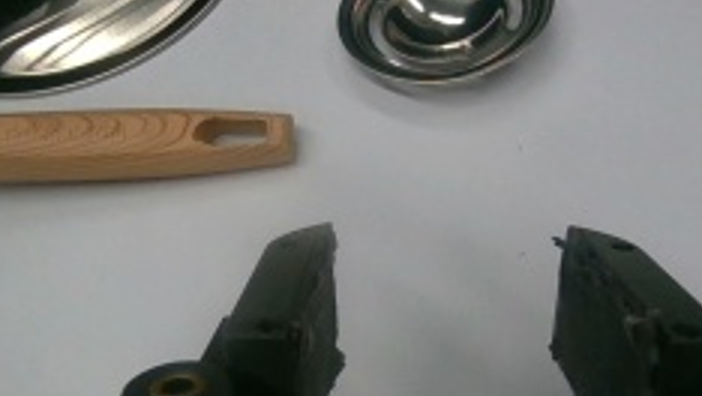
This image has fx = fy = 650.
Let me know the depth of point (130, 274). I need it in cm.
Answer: 20.2 centimeters
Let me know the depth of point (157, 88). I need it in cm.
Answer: 24.8 centimeters
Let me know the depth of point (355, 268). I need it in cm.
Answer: 19.0 centimeters
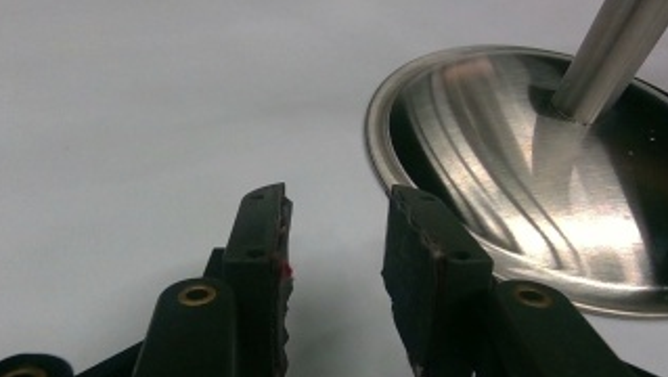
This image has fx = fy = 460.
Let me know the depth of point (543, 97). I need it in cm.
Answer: 20.0 centimeters
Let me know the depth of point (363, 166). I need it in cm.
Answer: 17.3 centimeters
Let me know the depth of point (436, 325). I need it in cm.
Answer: 7.6 centimeters
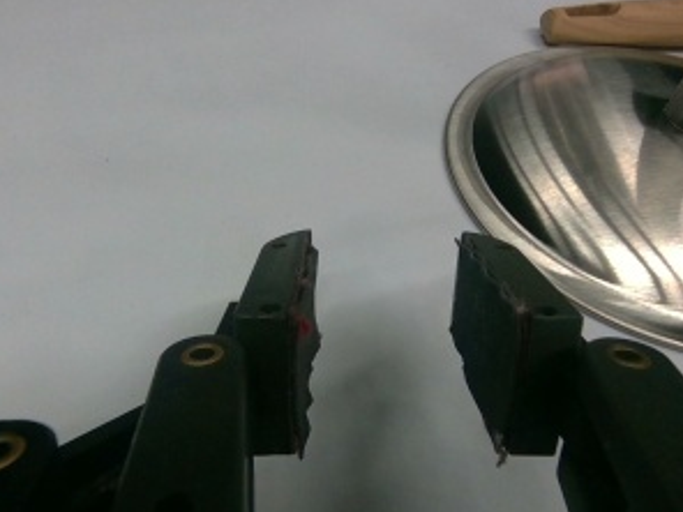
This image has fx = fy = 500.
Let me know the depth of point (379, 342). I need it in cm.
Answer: 13.0 centimeters
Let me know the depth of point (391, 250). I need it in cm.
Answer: 14.9 centimeters
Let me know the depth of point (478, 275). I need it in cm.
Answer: 8.7 centimeters
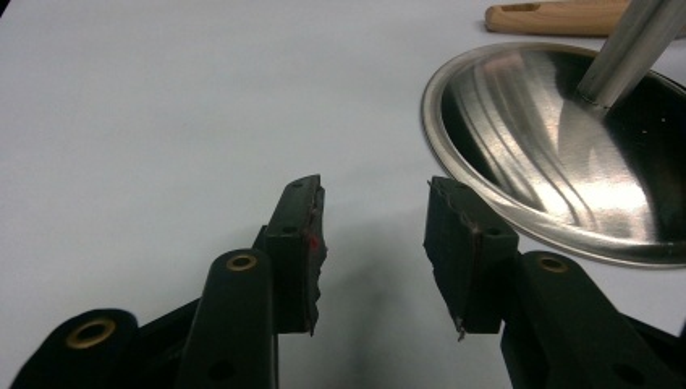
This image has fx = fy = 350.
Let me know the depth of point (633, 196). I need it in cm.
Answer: 14.0 centimeters
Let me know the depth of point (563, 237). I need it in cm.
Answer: 13.0 centimeters
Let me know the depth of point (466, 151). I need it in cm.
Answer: 15.4 centimeters
